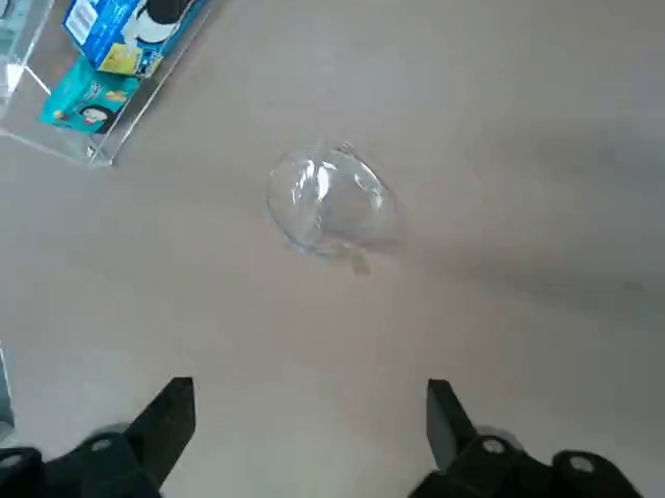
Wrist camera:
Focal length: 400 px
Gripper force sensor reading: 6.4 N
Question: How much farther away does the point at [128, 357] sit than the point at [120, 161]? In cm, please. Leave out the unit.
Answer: 11.0

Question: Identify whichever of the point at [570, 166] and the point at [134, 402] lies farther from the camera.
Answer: point at [134, 402]

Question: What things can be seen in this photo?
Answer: A clear, shiny rounded object, a transparent bin holding colourful blue and teal packages, and black gripper fingers are seen over a plain pale surface.

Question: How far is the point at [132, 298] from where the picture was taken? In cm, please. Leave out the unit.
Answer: 54.7

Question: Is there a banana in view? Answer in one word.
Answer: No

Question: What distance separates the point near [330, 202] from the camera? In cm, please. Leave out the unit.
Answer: 40.9

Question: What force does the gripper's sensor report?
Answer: The gripper's force sensor reports 6.4 N.

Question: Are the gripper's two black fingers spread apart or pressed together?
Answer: The two black fingers are spread apart.

